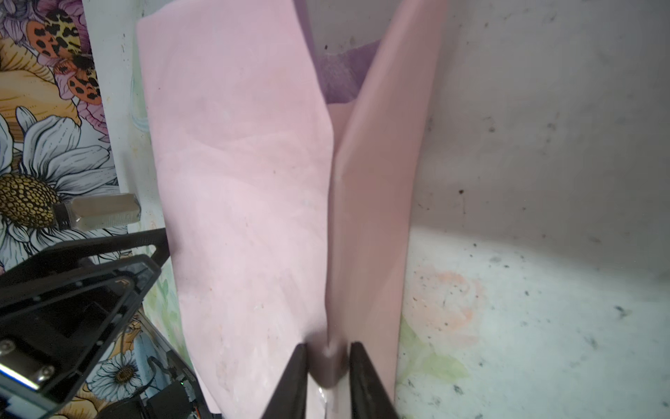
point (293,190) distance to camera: 7.8 cm
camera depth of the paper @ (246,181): 9.1 cm
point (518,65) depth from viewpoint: 9.8 cm
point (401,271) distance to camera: 14.0 cm
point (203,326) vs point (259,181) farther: point (203,326)
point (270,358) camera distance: 11.1 cm
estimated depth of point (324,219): 7.4 cm
